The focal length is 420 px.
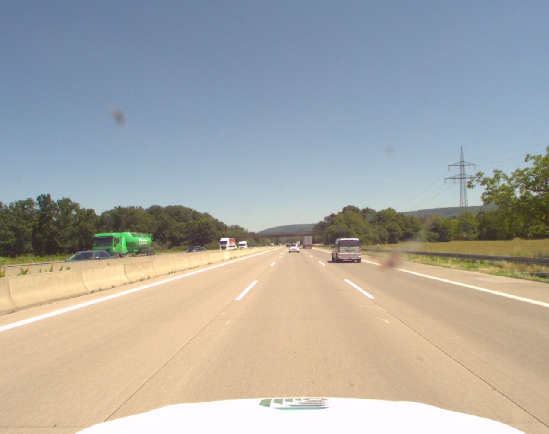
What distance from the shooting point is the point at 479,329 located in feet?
22.8

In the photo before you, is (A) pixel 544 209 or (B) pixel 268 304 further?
(A) pixel 544 209

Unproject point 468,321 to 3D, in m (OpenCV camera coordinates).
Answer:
(3.71, 1.97, 7.78)

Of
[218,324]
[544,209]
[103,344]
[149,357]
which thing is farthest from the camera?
[544,209]

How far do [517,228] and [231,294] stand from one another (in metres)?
30.7

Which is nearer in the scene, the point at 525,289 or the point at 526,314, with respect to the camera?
the point at 526,314

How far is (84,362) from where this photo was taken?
18.1ft

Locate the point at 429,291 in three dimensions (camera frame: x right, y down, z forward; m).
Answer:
(4.81, 2.29, 12.72)

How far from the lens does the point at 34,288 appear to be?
11268mm

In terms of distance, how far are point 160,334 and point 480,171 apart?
31.8 m

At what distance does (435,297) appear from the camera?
36.6 feet

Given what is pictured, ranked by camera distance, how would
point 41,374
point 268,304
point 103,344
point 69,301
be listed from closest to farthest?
point 41,374, point 103,344, point 268,304, point 69,301

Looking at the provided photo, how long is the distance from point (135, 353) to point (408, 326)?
4587mm

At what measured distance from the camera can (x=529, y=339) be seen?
6212mm

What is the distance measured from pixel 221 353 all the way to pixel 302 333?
170 centimetres

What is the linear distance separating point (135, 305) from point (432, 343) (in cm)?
760

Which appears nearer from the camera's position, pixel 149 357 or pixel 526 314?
pixel 149 357

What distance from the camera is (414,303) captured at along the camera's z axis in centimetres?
1019

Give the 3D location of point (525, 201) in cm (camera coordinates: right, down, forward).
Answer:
(1900, -112, 3113)

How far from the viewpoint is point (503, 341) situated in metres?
6.12

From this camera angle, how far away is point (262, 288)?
563 inches

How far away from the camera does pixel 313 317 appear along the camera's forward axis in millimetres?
8413

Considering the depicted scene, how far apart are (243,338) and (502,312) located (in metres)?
5.73
